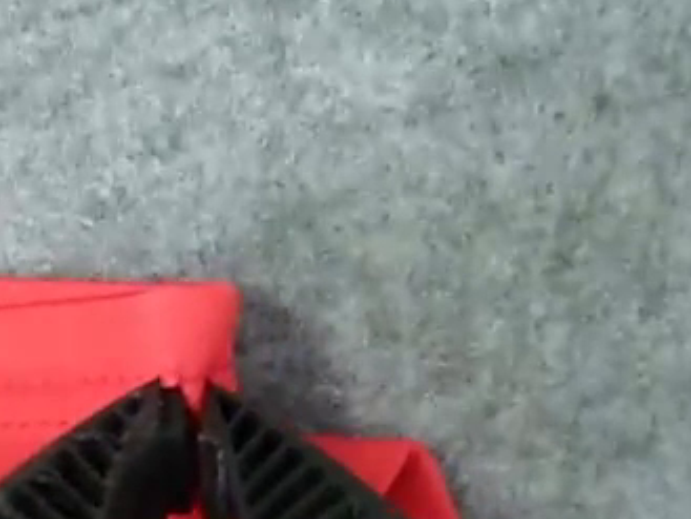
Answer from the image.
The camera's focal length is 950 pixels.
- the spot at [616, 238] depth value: 136 millimetres
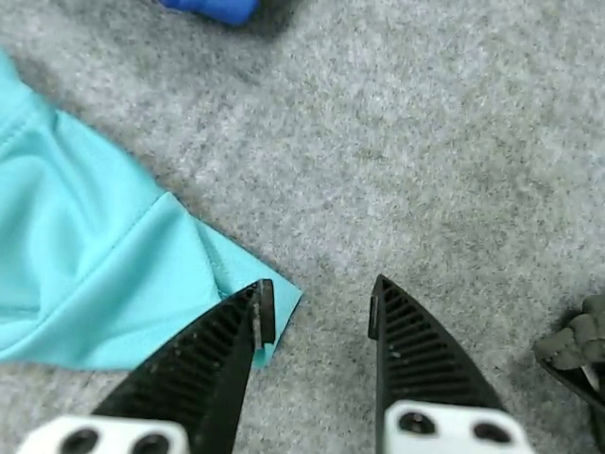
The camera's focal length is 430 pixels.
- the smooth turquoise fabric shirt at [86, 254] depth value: 131 millimetres
